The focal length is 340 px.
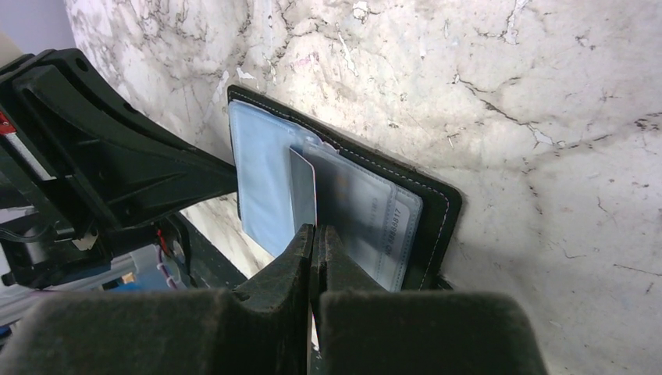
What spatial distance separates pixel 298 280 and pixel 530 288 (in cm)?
8.3

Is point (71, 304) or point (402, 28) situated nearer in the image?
point (71, 304)

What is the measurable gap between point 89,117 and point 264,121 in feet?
0.30

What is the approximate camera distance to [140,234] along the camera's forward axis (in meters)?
0.42

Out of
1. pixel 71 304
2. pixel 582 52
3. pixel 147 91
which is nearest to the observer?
pixel 71 304

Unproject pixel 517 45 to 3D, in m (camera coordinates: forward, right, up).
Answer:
(0.097, 0.053, 0.042)

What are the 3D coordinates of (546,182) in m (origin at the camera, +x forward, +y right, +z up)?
(0.102, 0.065, 0.002)

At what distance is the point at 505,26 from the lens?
0.10m

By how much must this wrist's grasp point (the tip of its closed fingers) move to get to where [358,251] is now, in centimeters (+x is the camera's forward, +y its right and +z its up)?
(1.2, 1.9, -1.1)

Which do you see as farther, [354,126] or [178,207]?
[178,207]

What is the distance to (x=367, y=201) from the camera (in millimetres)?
148

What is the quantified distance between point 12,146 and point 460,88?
0.21 meters

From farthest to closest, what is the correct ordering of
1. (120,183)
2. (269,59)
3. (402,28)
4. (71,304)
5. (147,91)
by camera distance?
1. (147,91)
2. (120,183)
3. (269,59)
4. (402,28)
5. (71,304)

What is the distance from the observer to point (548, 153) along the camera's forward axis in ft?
0.33

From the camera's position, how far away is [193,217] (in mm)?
354

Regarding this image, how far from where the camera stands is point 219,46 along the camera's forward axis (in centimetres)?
21.5

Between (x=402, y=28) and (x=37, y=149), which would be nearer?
(x=402, y=28)

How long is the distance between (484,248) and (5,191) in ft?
0.80

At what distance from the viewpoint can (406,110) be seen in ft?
0.43

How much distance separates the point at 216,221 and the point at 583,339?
277mm

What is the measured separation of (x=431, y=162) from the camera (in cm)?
12.9

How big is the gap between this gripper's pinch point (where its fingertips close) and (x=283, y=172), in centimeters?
5.0

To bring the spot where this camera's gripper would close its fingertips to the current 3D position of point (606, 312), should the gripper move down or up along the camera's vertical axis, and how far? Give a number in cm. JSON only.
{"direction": "down", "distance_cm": 1.9}

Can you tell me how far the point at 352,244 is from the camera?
0.536ft

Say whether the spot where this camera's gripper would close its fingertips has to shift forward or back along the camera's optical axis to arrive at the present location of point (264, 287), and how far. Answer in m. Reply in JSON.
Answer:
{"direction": "back", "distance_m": 0.070}

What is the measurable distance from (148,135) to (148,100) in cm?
16.7

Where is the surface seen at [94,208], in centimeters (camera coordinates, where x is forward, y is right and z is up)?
(20.1, -14.3, -1.1)
